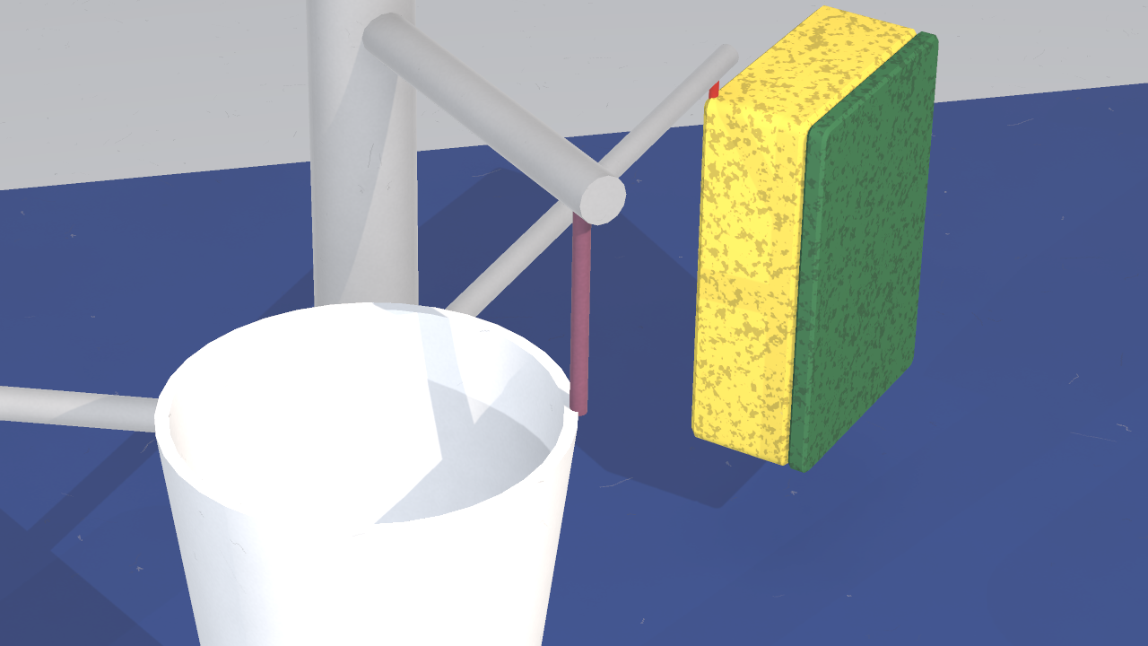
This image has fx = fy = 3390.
The surface at [1036, 457] has a depth from the camera of 1065 millimetres.
Subtracting the depth of the surface at [905, 297] from that of the surface at [69, 165] gives 1645 millimetres.
Measured from the camera, the farther of the surface at [754, 345] and the surface at [765, 40] is the surface at [765, 40].
The sponge at [812, 235] sits 945 millimetres from the camera.
The surface at [794, 348] lies at roughly 969 millimetres from the camera.
Seen from the camera, the surface at [835, 412] lies at a depth of 994 millimetres.
